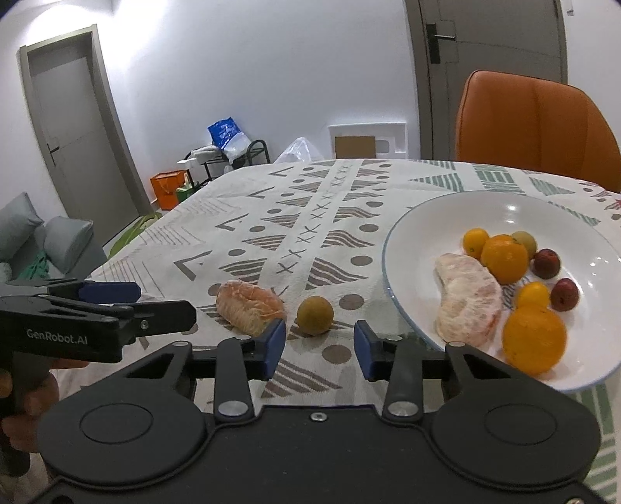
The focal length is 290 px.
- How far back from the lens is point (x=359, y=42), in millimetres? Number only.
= 1248
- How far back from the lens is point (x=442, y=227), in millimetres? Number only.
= 234
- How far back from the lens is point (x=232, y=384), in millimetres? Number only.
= 65
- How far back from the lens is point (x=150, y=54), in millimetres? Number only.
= 1596
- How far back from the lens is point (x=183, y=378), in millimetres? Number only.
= 70
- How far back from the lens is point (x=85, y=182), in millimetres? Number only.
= 1835
